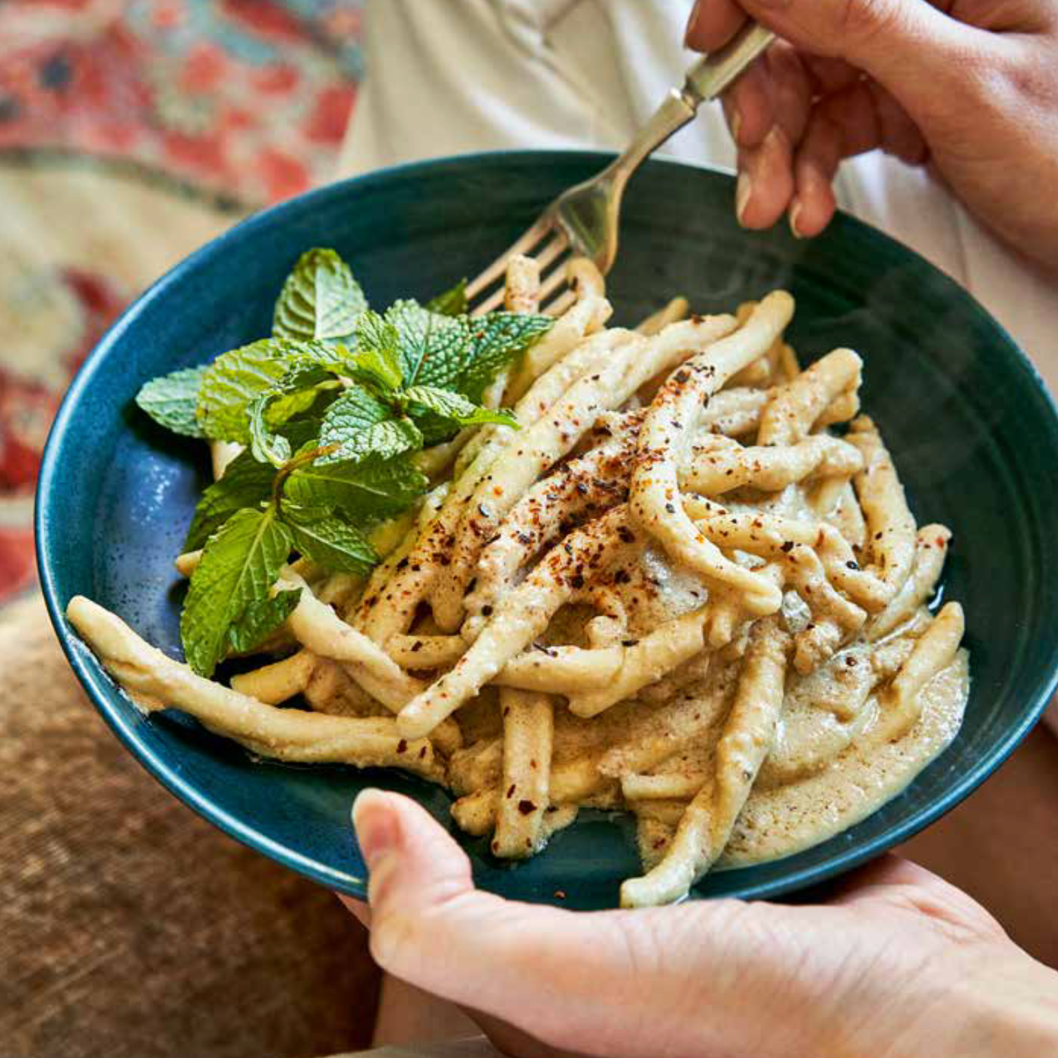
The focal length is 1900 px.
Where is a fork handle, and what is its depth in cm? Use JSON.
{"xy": [692, 96], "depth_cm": 47.1}
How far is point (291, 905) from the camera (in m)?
0.499
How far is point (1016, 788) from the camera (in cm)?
49.1
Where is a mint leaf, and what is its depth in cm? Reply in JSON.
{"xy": [231, 582], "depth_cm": 40.5}
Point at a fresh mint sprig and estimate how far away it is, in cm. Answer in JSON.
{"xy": [320, 436], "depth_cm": 40.7}
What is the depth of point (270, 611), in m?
0.405
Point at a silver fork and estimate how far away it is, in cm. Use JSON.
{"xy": [607, 190], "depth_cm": 47.8}
